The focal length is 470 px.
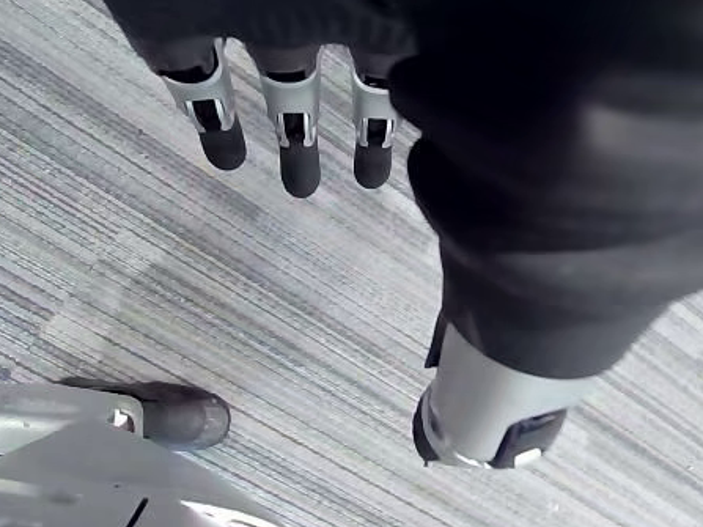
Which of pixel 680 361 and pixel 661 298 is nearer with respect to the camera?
pixel 661 298

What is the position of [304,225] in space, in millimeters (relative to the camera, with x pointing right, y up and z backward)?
(-57, 46, -576)

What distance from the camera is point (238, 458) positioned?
0.539 metres

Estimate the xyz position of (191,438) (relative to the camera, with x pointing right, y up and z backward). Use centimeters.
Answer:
(-16.8, -18.2, -50.9)

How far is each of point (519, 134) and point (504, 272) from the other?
0.024m

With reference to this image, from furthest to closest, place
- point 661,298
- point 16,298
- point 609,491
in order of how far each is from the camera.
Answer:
point 609,491 → point 16,298 → point 661,298

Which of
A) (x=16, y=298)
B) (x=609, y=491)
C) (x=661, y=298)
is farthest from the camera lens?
(x=609, y=491)

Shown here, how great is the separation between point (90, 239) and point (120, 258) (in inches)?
1.40

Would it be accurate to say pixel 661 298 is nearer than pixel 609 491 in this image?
Yes

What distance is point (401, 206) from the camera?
61.5 centimetres

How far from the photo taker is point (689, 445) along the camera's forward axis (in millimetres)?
735

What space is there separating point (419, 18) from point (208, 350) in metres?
0.519

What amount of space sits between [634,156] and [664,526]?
87.6 centimetres

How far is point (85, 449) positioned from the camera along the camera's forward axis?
223 millimetres

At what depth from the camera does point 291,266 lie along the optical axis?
0.568 metres

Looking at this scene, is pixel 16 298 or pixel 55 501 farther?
pixel 16 298

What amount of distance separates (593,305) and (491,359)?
27mm

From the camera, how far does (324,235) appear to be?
58.2 cm

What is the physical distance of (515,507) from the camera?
64.1 centimetres

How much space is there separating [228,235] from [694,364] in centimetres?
73.7

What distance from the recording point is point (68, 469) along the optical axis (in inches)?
7.33

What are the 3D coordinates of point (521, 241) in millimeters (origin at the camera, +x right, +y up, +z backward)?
(25, 3, -70)

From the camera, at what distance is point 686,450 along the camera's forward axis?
0.734 metres
